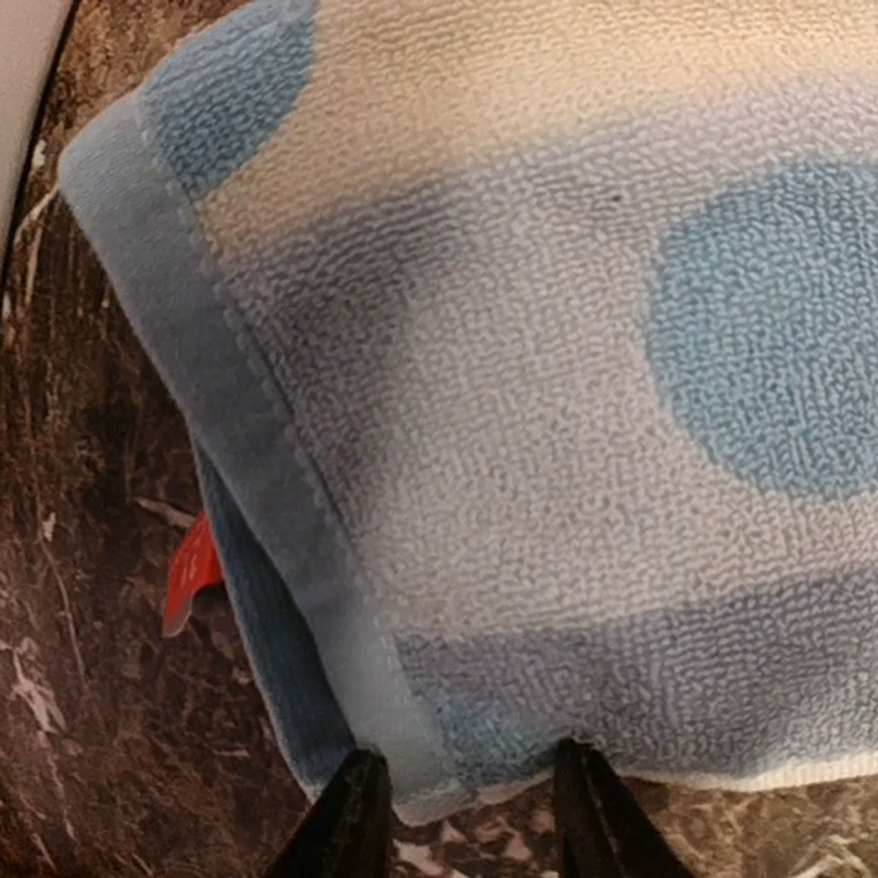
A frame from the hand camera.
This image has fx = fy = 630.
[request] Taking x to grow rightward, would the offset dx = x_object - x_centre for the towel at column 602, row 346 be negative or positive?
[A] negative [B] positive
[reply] [B] positive
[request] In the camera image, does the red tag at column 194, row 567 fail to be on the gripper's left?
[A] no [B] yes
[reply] [A] no
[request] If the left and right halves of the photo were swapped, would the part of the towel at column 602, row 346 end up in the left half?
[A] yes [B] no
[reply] [A] yes
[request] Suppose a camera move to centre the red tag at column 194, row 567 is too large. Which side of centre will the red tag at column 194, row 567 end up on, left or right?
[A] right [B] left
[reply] [A] right
